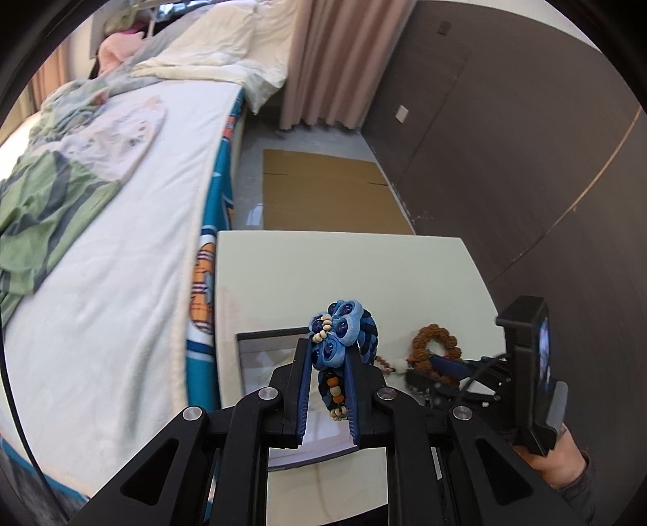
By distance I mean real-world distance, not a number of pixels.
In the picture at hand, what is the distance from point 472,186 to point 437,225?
0.249 meters

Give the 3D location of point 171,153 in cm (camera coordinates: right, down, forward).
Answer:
(-30.2, -25.2, 37.3)

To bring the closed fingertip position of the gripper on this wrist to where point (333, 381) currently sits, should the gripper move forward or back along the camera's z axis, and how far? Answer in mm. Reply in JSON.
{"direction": "back", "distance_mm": 20}

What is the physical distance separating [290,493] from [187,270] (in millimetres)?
271

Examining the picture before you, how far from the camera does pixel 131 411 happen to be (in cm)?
16.5

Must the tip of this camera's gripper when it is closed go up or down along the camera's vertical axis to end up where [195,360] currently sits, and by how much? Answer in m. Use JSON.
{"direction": "down", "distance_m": 0.047}

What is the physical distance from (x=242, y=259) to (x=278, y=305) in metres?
0.076

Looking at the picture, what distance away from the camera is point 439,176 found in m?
0.940

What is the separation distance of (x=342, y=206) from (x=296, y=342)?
0.957 metres

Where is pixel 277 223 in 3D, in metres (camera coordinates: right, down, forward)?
(-0.186, -0.225, 0.944)

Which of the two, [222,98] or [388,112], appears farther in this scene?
[388,112]

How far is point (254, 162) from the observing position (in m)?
1.119

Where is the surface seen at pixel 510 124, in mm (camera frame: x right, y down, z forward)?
(633, -536, 538)

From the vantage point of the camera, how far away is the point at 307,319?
0.282 metres

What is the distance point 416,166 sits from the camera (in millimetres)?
1081

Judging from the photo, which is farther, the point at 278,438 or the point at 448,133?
the point at 448,133

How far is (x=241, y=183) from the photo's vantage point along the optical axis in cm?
101.5

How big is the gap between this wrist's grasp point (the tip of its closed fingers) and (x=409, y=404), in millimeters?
65

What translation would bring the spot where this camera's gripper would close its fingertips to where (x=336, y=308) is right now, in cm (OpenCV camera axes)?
(0.7, -2.0, 0.6)

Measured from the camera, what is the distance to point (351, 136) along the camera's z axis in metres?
1.544

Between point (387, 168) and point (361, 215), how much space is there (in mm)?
477

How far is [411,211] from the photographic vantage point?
45.31 inches

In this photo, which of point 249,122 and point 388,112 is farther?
point 249,122

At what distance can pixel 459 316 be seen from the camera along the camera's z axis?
0.344m

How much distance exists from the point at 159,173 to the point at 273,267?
0.287 m

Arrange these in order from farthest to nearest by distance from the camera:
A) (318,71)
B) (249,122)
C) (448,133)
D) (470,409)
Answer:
(249,122)
(318,71)
(448,133)
(470,409)

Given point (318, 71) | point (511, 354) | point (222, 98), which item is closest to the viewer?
point (511, 354)
